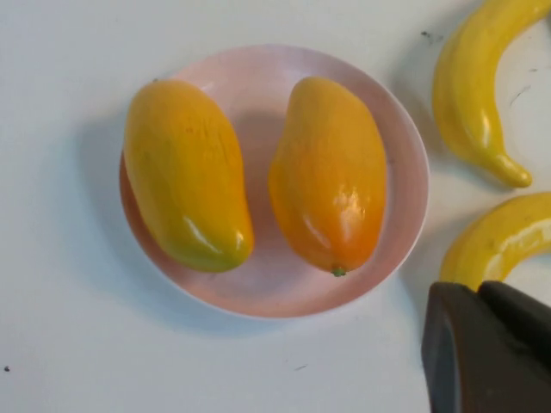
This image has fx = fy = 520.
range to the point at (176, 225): 0.262 meters.
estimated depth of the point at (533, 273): 0.299 meters.
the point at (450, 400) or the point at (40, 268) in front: The point at (450, 400).
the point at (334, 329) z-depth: 0.291 meters.
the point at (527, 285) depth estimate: 0.296 meters.
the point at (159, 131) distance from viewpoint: 0.272 meters.
